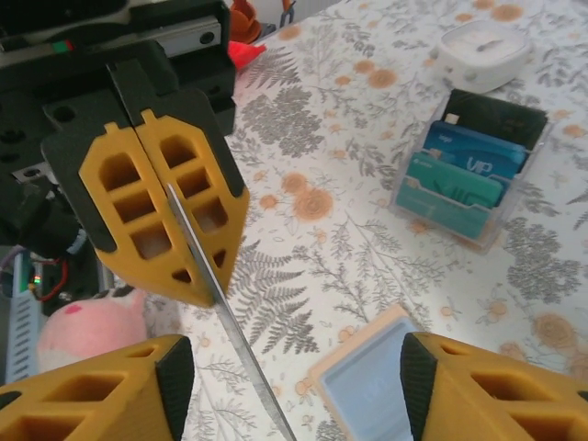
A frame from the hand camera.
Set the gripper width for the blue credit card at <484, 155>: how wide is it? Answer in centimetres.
Around 3.5 centimetres.
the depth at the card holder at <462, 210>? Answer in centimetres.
Around 33.8 centimetres.
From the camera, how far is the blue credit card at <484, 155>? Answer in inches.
Around 13.2 inches.
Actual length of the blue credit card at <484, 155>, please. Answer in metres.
Around 0.089 metres.
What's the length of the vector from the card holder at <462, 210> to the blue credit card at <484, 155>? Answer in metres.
Around 0.055 metres.
